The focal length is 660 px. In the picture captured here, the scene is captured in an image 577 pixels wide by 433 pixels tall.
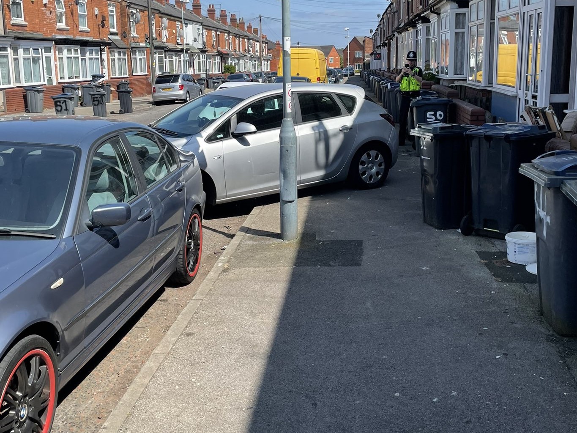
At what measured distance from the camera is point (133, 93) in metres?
47.5

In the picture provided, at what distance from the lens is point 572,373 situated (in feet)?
13.0

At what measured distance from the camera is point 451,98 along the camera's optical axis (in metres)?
15.9

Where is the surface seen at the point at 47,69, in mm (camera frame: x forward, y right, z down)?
(36724, -13330, -8140)

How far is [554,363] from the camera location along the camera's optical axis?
410cm

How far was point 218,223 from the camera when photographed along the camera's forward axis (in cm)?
872

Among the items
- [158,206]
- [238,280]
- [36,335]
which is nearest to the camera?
[36,335]

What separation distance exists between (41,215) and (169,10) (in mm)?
65052

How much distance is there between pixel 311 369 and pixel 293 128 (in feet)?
11.5

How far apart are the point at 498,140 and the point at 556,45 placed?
5.10 meters

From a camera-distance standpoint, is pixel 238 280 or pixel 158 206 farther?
pixel 238 280

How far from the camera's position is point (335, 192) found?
9.77 meters

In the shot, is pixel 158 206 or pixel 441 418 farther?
pixel 158 206

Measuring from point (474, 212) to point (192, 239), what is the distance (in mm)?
2932

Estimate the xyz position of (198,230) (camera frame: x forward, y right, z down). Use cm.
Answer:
(628, -85, 13)

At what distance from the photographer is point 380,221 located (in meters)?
7.90

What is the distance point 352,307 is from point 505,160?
2.40 metres

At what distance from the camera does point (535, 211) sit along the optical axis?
187 inches

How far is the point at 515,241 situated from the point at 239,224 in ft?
12.3

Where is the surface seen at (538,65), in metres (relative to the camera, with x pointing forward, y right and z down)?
(11.23, 4.21, -2.55)

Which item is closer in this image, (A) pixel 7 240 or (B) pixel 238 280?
(A) pixel 7 240

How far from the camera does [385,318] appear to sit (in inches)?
196

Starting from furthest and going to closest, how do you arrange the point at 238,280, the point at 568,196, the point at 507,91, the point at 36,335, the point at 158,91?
the point at 158,91
the point at 507,91
the point at 238,280
the point at 568,196
the point at 36,335
